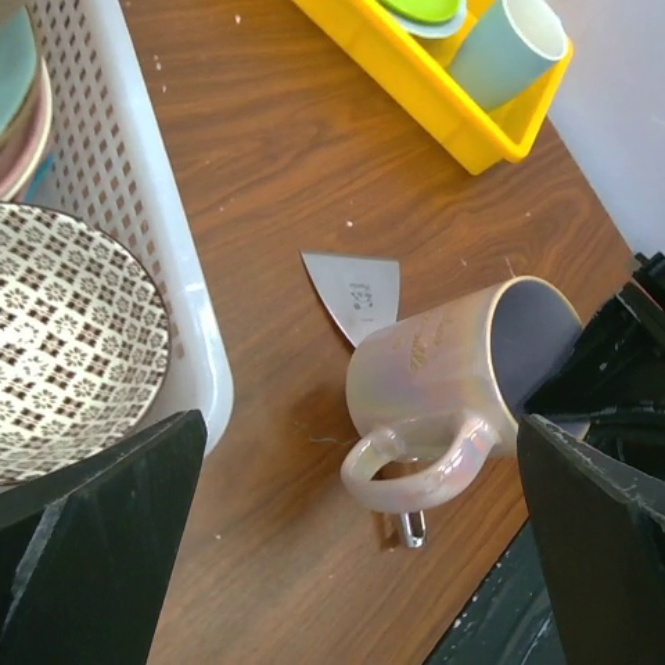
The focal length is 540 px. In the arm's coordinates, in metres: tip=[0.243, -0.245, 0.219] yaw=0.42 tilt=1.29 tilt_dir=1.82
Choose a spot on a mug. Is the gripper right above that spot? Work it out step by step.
Mug: pixel (439, 381)
Spot straight below the gripper: (187, 498)
Offset right in the image ≈ 0.079 m
Offset up in the image ≈ 0.046 m
Image right, in the arm's axes = (cos(yaw), sin(yaw)) = (cos(0.42), sin(0.42)) = (0.913, 0.408)
Image up, in the arm's axes = (-sin(yaw), cos(yaw)) = (-0.408, 0.913)
Move = offset right * image right + offset up * image up = 0.079 * (0.913, 0.408) + 0.046 * (-0.408, 0.913) = (0.053, 0.074) m
Target = tip + move = (0.243, -0.245) + (0.053, 0.074) = (0.296, -0.171) m
Length of the move = sqrt(0.053^2 + 0.074^2) = 0.091 m
Lined up (within 0.02 m)? 0.091 >= 0.02, so no
